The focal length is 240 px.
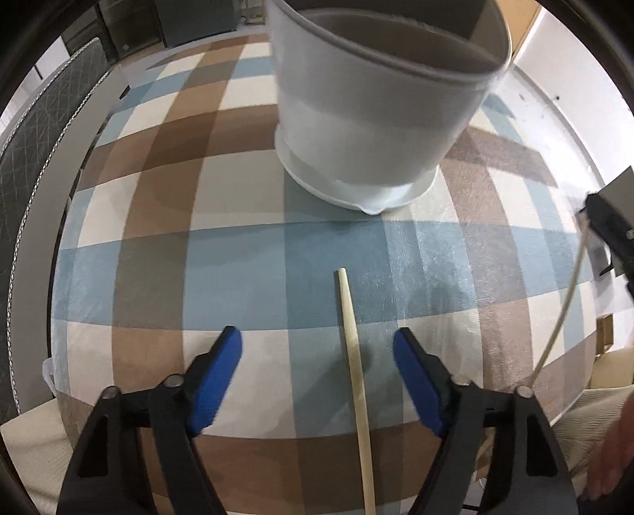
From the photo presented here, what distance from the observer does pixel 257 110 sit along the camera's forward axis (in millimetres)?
180

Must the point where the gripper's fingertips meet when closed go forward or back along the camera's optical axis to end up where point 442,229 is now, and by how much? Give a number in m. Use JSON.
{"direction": "forward", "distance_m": 0.024}

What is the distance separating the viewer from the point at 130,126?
17.4 centimetres

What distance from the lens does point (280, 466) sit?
4.21 inches

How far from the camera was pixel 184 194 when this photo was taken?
0.151 meters

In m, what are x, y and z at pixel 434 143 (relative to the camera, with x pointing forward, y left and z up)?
(0.088, -0.052, 0.056)

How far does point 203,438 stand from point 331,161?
170 millimetres

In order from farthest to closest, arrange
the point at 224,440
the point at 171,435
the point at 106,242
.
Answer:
the point at 106,242 > the point at 224,440 > the point at 171,435

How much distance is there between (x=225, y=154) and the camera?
0.163 metres

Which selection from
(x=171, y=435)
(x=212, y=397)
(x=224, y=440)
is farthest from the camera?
(x=224, y=440)

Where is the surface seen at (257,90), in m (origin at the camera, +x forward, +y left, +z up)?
(0.189, 0.059, 0.178)

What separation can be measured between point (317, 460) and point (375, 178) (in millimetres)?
159

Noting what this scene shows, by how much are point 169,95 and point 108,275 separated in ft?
0.707

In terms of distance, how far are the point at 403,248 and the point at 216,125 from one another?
182 millimetres

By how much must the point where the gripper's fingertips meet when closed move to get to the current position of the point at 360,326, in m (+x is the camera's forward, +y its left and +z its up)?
(0.003, -0.025, 0.003)

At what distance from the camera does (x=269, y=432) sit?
11.3 cm

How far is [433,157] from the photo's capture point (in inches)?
3.96

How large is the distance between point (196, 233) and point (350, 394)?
0.135m

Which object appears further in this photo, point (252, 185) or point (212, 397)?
point (252, 185)

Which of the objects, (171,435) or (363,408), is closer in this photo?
(171,435)

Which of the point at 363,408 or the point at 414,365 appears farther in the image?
the point at 363,408

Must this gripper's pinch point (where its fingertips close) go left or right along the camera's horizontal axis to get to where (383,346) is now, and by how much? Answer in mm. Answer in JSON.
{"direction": "right", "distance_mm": 38}

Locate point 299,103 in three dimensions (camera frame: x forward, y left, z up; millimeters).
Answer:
(87, 7, 71)

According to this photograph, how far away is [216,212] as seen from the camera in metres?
0.148

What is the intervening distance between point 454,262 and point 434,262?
0.017 meters

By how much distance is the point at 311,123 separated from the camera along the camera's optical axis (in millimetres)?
93

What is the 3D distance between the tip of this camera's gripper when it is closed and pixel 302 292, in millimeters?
25
